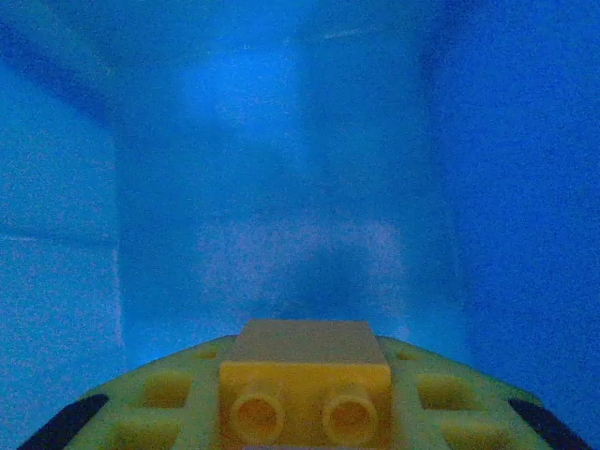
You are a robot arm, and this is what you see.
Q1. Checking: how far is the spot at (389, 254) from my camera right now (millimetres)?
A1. 134 mm from the camera.

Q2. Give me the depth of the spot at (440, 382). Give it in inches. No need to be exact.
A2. Roughly 3 in from the viewpoint.

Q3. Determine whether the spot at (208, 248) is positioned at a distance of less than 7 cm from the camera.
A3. No.

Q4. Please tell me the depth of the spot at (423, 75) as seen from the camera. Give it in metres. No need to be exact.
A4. Approximately 0.14 m.

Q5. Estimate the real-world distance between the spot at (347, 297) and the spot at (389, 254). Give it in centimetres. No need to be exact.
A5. It comes to 2 cm.

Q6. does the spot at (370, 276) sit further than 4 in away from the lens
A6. Yes.

